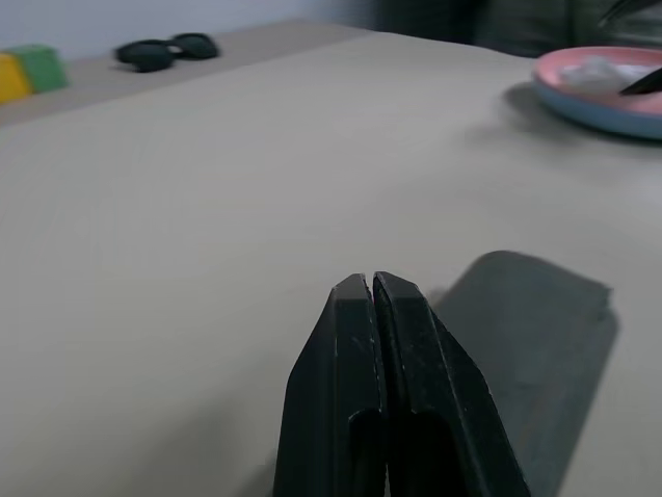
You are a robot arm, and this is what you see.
Which is nearer to us in this shot, the surface at (x=555, y=269) or the surface at (x=605, y=356)?
A. the surface at (x=605, y=356)
B. the surface at (x=555, y=269)
A.
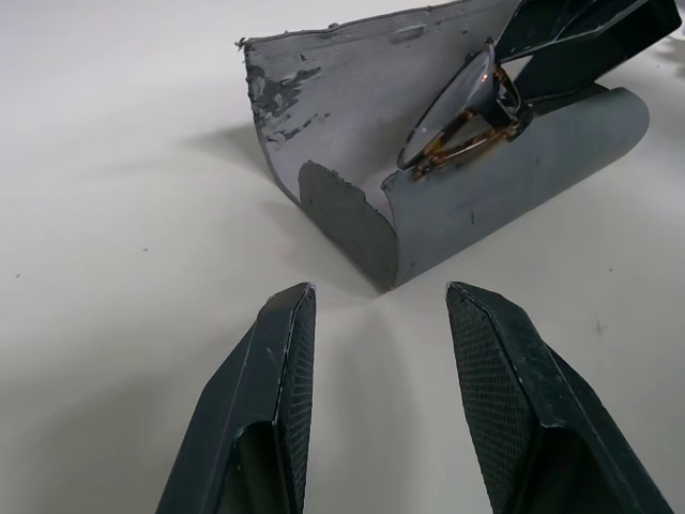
Which is nearer to us in this shot, the surface at (x=127, y=405) or the surface at (x=428, y=253)?
A. the surface at (x=127, y=405)
B. the surface at (x=428, y=253)
A.
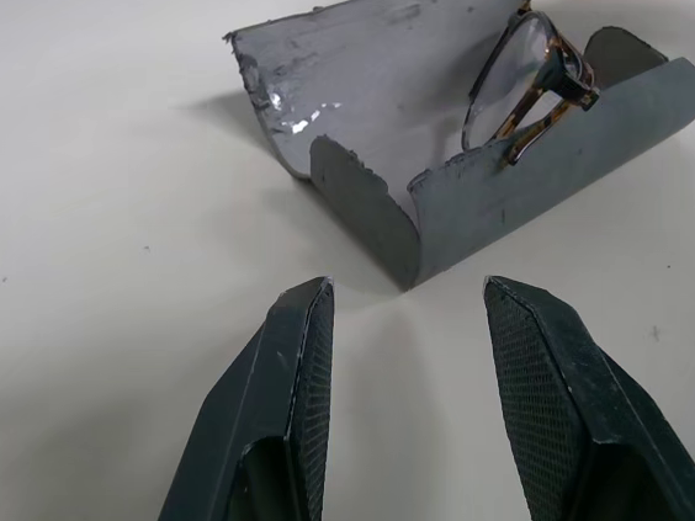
Which is nearer to us in this shot, the case at (x=377, y=74) or the surface at (x=441, y=458)?
A. the case at (x=377, y=74)
B. the surface at (x=441, y=458)
B.
